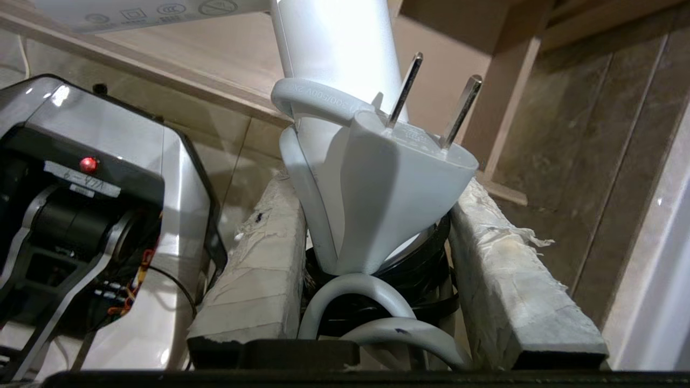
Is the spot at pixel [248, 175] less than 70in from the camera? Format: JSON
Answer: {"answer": true}
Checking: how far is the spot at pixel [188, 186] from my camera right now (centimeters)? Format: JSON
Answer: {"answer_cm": 65.8}
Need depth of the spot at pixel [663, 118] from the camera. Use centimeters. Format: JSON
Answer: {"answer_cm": 48.8}
